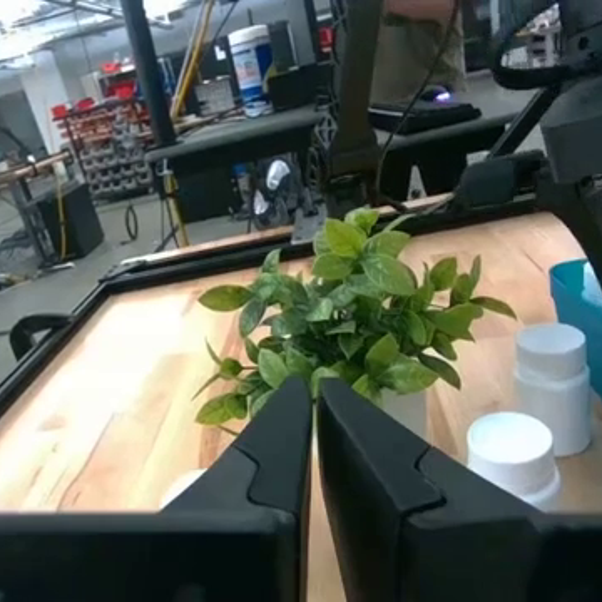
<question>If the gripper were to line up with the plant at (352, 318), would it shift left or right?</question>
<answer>right</answer>
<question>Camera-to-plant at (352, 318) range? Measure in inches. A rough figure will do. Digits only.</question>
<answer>11</answer>
